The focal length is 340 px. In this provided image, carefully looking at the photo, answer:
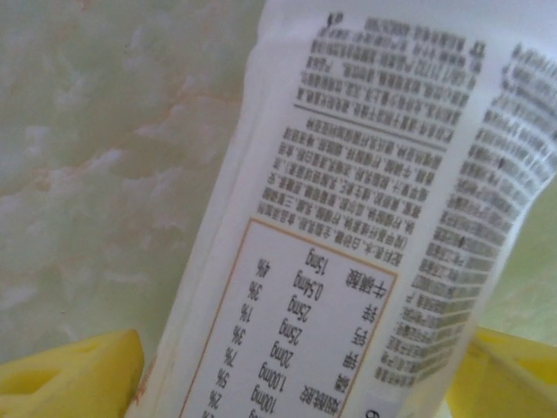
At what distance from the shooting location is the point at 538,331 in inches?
4.12

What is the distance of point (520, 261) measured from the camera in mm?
105

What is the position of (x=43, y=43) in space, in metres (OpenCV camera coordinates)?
(-0.096, -0.067, 0.136)

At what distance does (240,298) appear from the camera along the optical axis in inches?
2.42

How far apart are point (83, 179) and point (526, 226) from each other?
0.522ft

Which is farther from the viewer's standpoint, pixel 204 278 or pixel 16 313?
pixel 16 313

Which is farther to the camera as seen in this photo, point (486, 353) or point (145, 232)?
point (145, 232)

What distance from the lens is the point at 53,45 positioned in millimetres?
135

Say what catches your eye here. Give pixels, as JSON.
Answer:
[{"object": "white-labelled plastic bottle", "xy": [366, 218]}]

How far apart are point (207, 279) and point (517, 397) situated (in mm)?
61

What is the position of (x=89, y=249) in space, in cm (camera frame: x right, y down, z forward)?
(-7.6, 1.6, 13.3)

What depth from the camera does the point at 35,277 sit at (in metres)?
0.138

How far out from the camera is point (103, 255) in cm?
13.2

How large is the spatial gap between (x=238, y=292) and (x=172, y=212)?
0.074 meters

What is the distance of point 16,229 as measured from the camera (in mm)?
139

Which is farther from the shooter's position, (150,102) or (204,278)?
(150,102)

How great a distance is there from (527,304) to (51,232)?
0.174m

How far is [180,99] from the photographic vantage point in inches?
4.94
